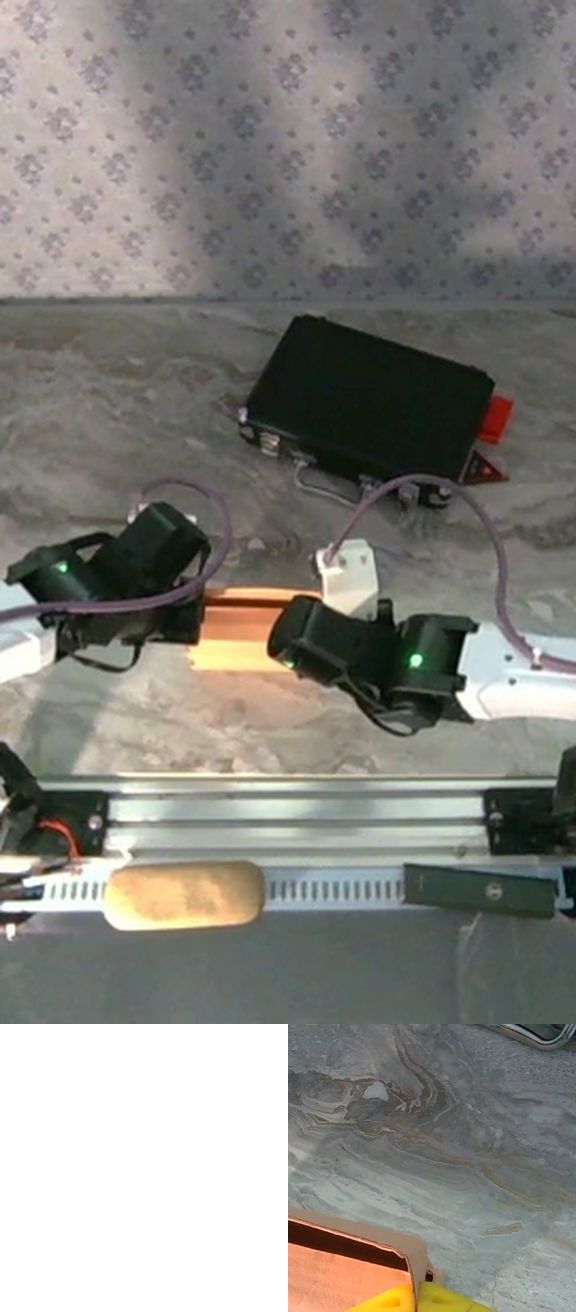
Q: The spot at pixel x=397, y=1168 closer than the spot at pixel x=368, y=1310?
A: no
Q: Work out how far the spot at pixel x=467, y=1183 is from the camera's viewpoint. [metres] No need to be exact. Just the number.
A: 0.23
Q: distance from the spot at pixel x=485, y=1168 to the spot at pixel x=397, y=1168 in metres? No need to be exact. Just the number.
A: 0.06
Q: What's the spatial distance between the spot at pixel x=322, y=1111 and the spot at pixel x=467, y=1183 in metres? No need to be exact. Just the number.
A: 0.13
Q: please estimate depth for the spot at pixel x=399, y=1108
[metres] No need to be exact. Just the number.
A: 0.25
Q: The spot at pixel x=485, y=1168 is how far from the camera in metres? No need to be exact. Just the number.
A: 0.23
